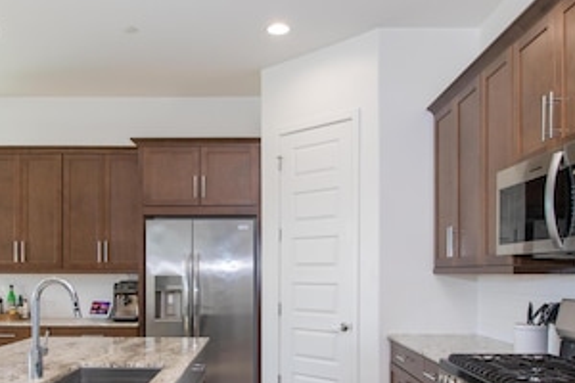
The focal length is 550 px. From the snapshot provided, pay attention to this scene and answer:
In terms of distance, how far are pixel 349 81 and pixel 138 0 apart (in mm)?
1559

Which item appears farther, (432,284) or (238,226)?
(238,226)

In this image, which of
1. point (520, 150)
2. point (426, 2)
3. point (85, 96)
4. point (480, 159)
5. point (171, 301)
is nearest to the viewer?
point (520, 150)

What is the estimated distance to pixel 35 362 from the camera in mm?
2075

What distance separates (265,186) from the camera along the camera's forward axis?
4573 mm

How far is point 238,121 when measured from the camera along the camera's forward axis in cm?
564

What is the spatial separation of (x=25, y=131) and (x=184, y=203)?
6.84 feet

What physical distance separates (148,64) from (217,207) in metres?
1.32

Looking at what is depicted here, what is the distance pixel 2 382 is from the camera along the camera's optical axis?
1.96 metres

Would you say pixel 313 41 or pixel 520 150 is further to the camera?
pixel 313 41

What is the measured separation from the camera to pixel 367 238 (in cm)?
392

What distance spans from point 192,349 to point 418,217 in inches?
74.5

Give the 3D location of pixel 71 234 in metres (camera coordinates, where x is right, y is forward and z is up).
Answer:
(-2.05, 5.13, -0.42)

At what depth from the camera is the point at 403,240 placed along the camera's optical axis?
387 cm

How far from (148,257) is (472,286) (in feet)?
8.54

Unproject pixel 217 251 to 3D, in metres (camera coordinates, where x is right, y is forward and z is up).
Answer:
(-0.59, 4.59, -0.52)

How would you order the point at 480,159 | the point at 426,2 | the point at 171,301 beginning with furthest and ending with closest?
the point at 171,301 > the point at 426,2 > the point at 480,159

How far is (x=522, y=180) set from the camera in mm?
2468

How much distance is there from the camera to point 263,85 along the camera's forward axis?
4.80 metres

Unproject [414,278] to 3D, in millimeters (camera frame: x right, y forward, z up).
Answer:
(891, 3837, -625)

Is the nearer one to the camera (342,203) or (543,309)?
(543,309)

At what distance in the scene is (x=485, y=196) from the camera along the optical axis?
2.98 metres

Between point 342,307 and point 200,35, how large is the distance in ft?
7.36
